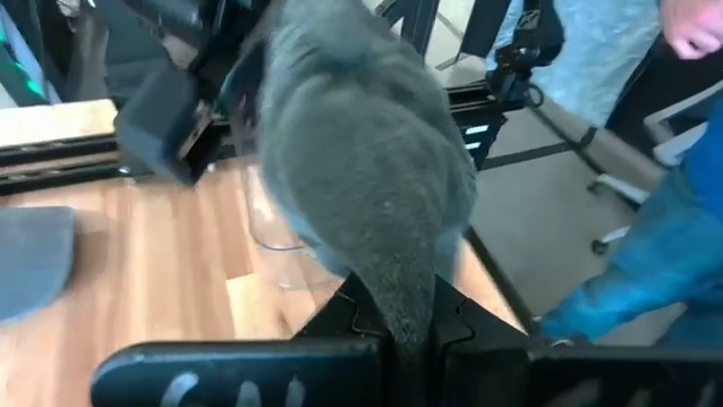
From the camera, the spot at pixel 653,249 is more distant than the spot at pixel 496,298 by 34.7 cm.
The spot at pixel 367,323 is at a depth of 6.4 cm.
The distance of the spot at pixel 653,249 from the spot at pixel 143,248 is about 98.7 cm.
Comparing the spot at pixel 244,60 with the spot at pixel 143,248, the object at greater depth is the spot at pixel 143,248.
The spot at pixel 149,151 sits 15.8 cm from the camera.
